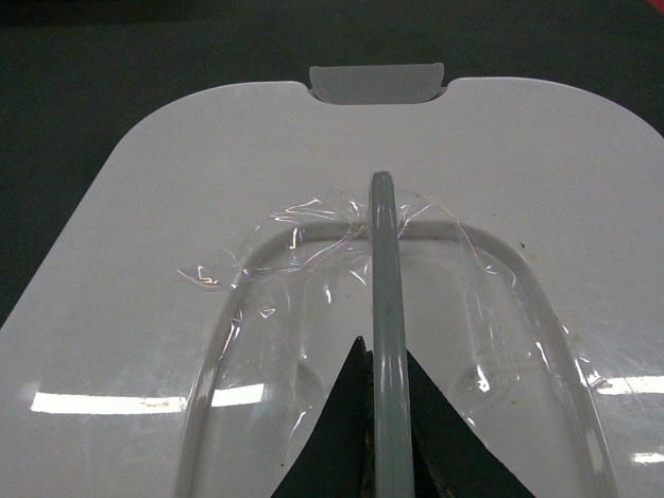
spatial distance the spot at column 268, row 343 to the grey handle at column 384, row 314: 5 cm.
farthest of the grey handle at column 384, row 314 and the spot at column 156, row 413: The spot at column 156, row 413.
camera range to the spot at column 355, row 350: 8 cm.
